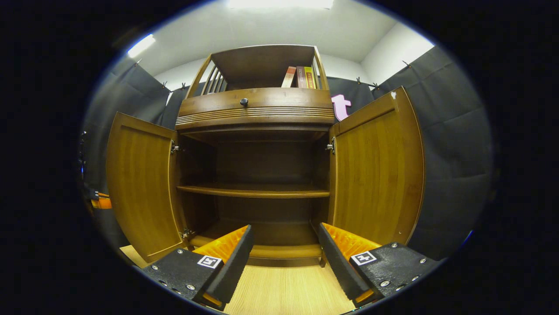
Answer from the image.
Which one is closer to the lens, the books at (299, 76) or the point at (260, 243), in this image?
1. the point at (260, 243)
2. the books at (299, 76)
1
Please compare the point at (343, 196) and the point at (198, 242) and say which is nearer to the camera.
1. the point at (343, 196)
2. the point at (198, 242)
1
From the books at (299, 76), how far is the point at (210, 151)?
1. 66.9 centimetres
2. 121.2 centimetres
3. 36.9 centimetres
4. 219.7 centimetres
1
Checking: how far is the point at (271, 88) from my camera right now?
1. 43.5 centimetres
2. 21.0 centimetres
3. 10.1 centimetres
1
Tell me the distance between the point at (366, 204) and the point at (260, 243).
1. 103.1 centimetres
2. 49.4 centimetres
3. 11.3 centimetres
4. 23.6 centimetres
2
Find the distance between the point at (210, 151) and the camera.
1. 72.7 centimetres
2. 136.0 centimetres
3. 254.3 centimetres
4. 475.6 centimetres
1
